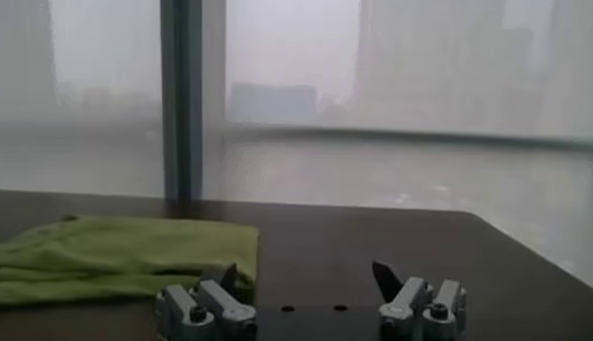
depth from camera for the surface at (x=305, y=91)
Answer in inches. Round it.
29 in
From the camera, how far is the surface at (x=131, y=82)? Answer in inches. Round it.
29 in
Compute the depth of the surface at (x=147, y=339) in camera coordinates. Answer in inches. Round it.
11 in
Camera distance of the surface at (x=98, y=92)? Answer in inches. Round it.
29 in
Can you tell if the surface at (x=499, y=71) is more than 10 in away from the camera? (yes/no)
Yes
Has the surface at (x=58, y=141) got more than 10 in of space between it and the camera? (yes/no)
Yes
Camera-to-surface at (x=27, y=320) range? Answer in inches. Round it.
12 in
